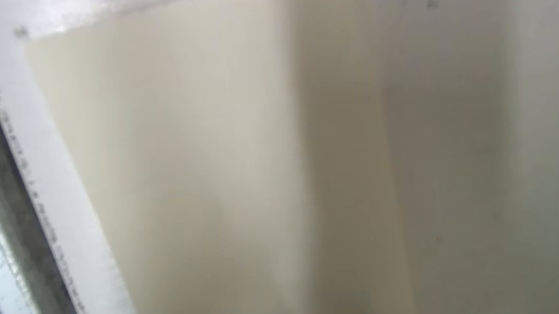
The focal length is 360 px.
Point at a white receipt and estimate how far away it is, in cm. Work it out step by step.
Position in the image: (285, 240)
Opposite edges: (121, 270), (396, 202)
Size in pixels = √((396 - 121)² + (270 - 202)²) = 283 px
Actual size ≈ 7.0 cm
Depth = focal length · actual size / size in pixels = 360 · 7.0 / 283 = 8.9 cm
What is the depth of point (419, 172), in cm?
9.6
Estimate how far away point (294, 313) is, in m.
0.09
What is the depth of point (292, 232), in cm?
8.6
